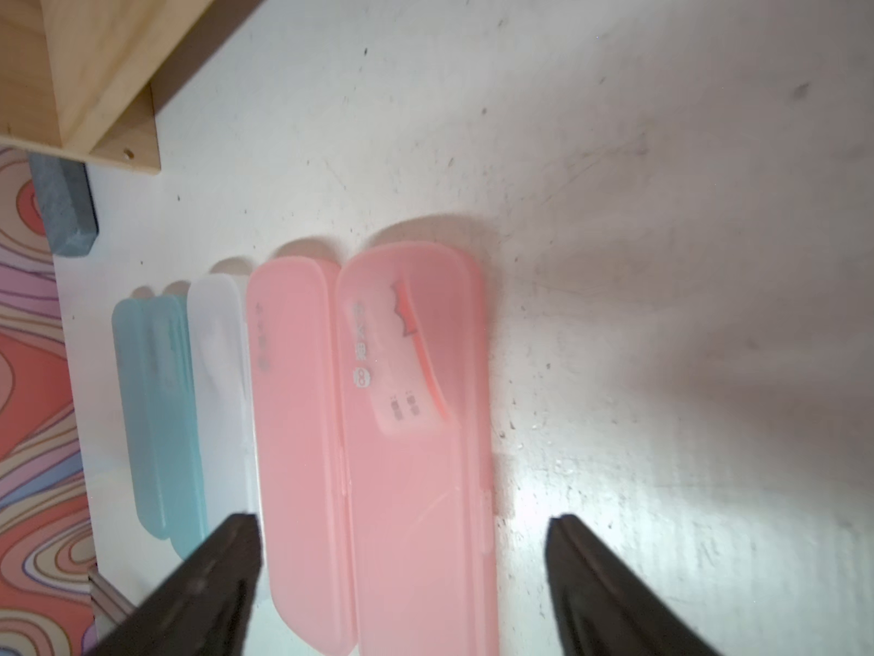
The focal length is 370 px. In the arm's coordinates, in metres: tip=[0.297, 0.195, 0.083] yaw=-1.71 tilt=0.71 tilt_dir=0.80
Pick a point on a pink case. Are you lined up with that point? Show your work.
Pink case: at (411, 297)
Going straight down, the gripper lands at: (515, 443)
Offset right in the picture ≈ -0.042 m
Offset up in the picture ≈ 0.059 m
Picture right, in the arm's axes = (cos(yaw), sin(yaw)) = (cos(-1.71), sin(-1.71)) = (-0.139, -0.990)
Picture up, in the arm's axes = (-sin(yaw), cos(yaw)) = (0.990, -0.139)
Move = offset right × picture right + offset up × picture up = -0.042 × (-0.139, -0.990) + 0.059 × (0.990, -0.139) = (0.064, 0.033) m
Target = tip + move = (0.297, 0.195) + (0.064, 0.033) = (0.361, 0.228) m
Distance to move = √(0.064² + 0.033²) = 0.072 m
Lined up (within 0.02 m)? 0.072 ≥ 0.02, so no
